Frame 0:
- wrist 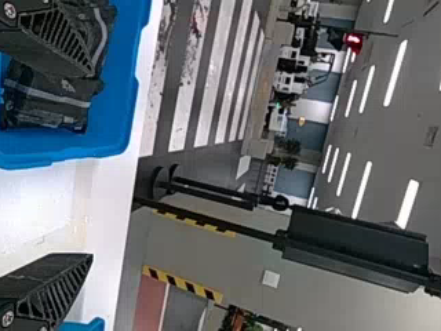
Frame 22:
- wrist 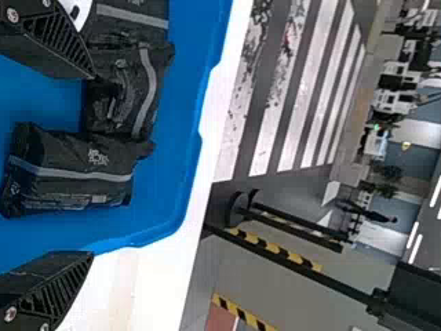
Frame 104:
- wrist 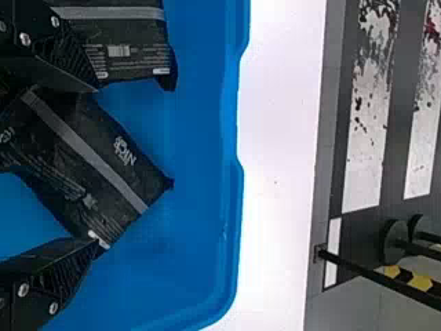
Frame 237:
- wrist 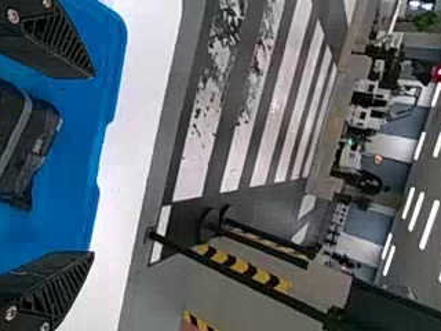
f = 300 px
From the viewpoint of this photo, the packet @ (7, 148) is 28 cm away.
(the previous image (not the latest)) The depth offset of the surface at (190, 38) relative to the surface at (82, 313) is 3 cm.
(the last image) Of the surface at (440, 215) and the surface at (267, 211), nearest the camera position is the surface at (267, 211).
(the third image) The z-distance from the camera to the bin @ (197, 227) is 24 cm.
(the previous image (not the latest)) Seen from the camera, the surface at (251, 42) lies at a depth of 30 cm.
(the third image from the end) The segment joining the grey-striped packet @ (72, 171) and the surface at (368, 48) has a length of 674 cm.
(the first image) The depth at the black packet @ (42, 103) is 33 cm.
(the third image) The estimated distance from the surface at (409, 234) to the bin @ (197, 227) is 255 cm.
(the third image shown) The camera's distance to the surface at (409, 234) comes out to 230 cm.
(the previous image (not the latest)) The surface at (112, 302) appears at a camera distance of 21 cm.
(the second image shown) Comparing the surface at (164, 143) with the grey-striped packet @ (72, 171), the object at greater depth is the surface at (164, 143).
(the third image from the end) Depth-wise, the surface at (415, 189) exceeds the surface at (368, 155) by 270 cm.
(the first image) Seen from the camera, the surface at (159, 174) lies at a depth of 267 cm.
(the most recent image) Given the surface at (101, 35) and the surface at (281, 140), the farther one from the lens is the surface at (281, 140).
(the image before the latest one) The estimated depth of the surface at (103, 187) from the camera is 20 cm.
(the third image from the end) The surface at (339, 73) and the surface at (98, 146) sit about 485 cm from each other.
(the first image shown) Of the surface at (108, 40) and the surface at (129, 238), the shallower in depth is the surface at (108, 40).
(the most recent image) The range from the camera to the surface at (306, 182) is 635 cm.
